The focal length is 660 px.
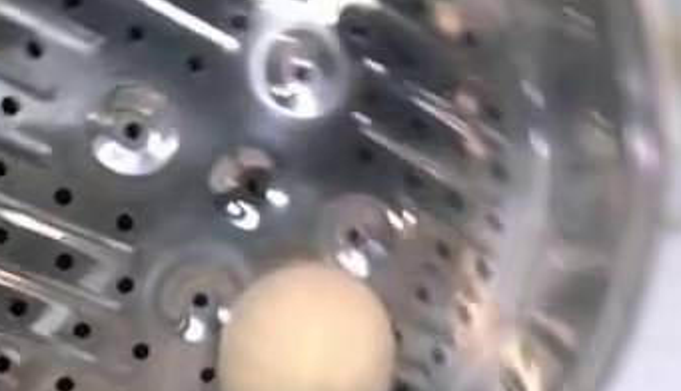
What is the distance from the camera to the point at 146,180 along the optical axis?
0.854 feet

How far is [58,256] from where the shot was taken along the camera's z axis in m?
0.251

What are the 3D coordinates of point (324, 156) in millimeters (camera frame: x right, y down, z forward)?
(-7, -16, 283)

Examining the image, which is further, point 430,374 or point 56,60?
point 430,374

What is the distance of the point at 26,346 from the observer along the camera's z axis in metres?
0.247

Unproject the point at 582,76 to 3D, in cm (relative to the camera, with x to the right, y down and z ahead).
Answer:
(9.7, -4.7, 27.0)

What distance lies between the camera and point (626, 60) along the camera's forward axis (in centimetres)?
25.1

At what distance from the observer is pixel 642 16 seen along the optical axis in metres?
0.245

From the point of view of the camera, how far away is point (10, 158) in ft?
0.806

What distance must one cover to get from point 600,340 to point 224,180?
0.539 feet

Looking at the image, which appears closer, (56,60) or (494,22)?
(56,60)

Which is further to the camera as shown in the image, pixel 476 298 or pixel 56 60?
pixel 476 298

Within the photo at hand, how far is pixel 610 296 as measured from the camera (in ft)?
0.852

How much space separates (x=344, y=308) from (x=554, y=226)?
0.351ft

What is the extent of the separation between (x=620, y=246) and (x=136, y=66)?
20.1cm

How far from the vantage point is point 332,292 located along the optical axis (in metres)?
0.247

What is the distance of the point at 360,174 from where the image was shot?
0.948 ft

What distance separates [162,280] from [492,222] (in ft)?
0.487

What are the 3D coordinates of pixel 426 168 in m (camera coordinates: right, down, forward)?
(0.039, -0.011, 0.299)

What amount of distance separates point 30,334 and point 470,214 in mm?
192
